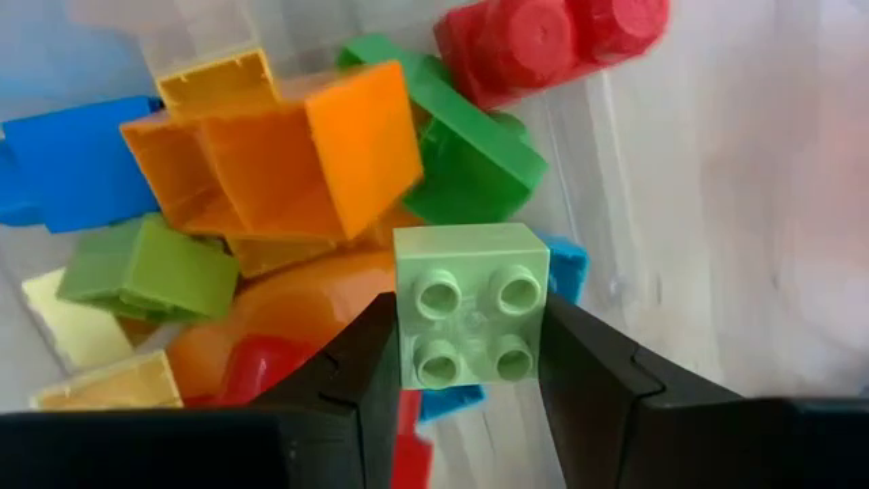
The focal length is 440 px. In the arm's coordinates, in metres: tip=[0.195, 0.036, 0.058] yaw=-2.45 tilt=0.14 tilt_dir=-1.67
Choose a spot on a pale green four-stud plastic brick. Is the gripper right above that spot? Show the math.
Pale green four-stud plastic brick: at (471, 269)
Going straight down, the gripper lands at: (475, 318)
Error right in the image ~ -0.004 m
Error up in the image ~ 0.017 m
Image right, in the arm's axes = (cos(yaw), sin(yaw)) = (cos(-2.45), sin(-2.45)) = (-0.770, -0.638)
Image up, in the arm's axes = (-sin(yaw), cos(yaw)) = (0.638, -0.770)
Move = error right * image right + error up * image up = -0.004 * (-0.770, -0.638) + 0.017 * (0.638, -0.770) = (0.014, -0.011) m
New position = tip + move = (0.195, 0.036) + (0.014, -0.011) = (0.209, 0.025) m
Distance to move = sqrt(0.014**2 + (-0.011)**2) = 0.018 m
Lined up (within 0.02 m)? 0.018 < 0.02, so yes
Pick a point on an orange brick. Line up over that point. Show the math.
Orange brick: at (291, 169)
Going straight down, the gripper lands at: (475, 318)
Error right in the image ~ -0.042 m
Error up in the image ~ 0.036 m
Image right, in the arm's axes = (cos(yaw), sin(yaw)) = (cos(-2.45), sin(-2.45)) = (-0.770, -0.638)
Image up, in the arm's axes = (-sin(yaw), cos(yaw)) = (0.638, -0.770)
Move = error right * image right + error up * image up = -0.042 * (-0.770, -0.638) + 0.036 * (0.638, -0.770) = (0.055, -0.001) m
New position = tip + move = (0.195, 0.036) + (0.055, -0.001) = (0.250, 0.035) m
Distance to move = sqrt(0.055**2 + (-0.001)**2) = 0.055 m
Already lined up (within 0.02 m)? 0.055 >= 0.02, so no
